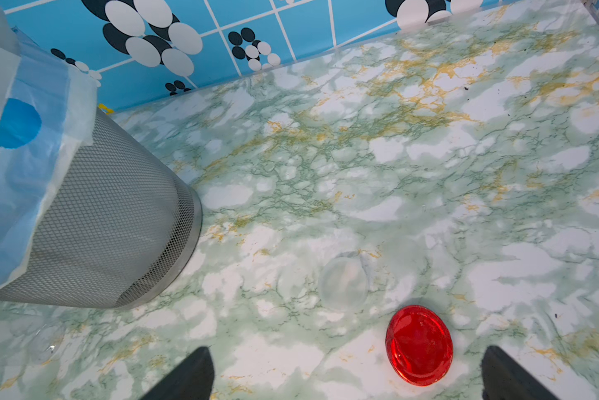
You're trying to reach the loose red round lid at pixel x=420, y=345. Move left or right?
right

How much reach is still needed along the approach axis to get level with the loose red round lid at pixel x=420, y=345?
about 117 mm

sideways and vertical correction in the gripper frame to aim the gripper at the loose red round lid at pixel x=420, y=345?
74 mm right, 140 mm down

